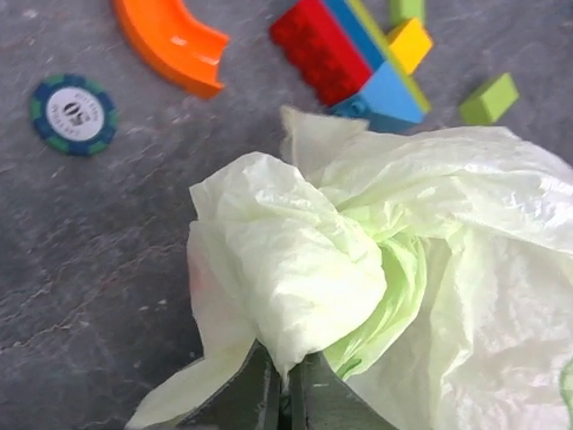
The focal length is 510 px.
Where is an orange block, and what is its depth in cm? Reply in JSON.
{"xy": [180, 46], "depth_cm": 27.2}
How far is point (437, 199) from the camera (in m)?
0.160
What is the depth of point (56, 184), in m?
0.245
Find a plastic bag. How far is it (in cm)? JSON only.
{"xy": [405, 254], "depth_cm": 15.4}
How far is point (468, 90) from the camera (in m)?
0.441
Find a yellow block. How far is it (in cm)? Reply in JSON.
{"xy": [409, 38], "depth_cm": 36.3}
